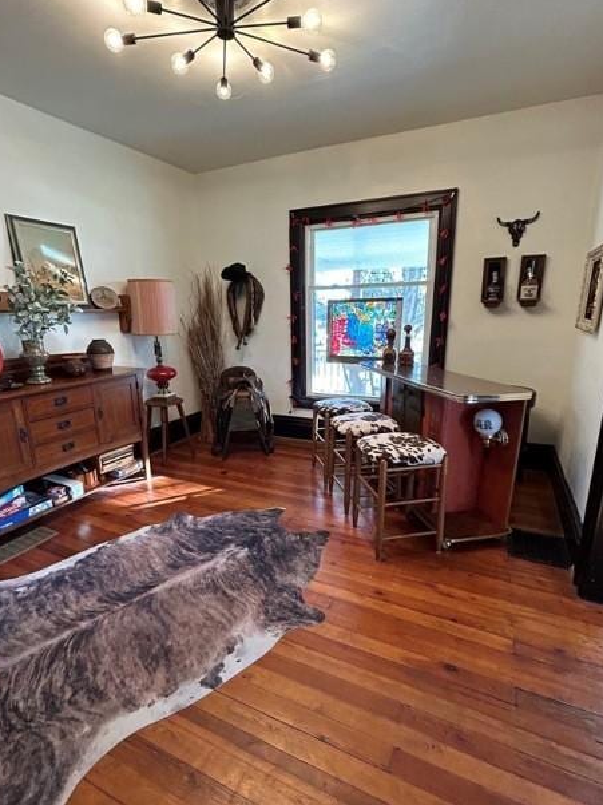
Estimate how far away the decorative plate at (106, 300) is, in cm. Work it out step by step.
Endpoints: (89, 298), (120, 298)
Actual size ≈ 25.8 cm
Size in pixels = 120 - 89 = 31 px
Focal length ≈ 400 px
Depth = focal length × actual size / size in pixels = 400 × 25.8 / 31 = 332.9 cm
